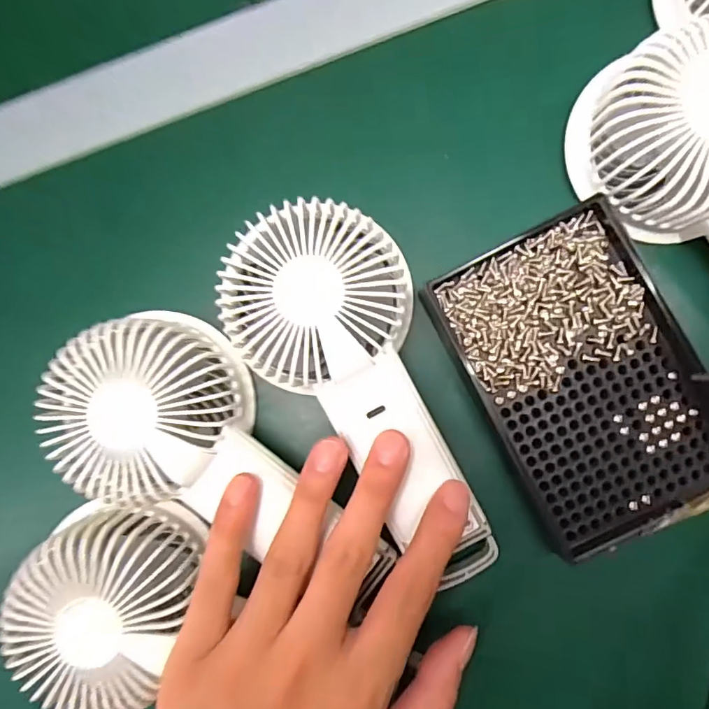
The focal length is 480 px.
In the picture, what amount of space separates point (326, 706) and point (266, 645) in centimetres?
2.9

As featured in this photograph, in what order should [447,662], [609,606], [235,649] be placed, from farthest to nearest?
[609,606], [447,662], [235,649]

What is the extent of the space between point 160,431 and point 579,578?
20.4 centimetres

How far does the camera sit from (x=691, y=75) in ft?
0.622

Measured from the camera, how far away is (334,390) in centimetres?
20.3

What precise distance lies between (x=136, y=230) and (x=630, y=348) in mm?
440

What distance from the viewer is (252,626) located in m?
0.178

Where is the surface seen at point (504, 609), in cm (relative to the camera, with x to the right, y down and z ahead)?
(7.1, 12.1, 22.8)

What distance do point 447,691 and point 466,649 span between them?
0.017 meters

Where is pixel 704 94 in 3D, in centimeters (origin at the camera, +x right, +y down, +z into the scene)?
(13.8, -10.3, 18.9)

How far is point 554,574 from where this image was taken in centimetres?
23.0

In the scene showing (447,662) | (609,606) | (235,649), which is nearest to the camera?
(235,649)

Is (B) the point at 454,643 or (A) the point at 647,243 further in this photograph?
(A) the point at 647,243

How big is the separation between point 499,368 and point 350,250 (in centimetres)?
8.5

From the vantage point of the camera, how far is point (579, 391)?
214mm

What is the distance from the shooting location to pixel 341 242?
19.6 centimetres

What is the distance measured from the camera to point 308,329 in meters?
0.196

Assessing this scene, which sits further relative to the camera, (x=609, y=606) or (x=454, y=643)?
(x=609, y=606)

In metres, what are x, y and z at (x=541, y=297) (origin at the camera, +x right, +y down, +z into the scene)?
(0.084, -0.026, 0.215)

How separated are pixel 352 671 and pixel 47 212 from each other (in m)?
0.347

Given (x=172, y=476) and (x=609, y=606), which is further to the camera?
(x=609, y=606)

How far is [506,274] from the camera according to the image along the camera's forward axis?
216 millimetres

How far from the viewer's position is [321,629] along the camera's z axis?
0.574 ft
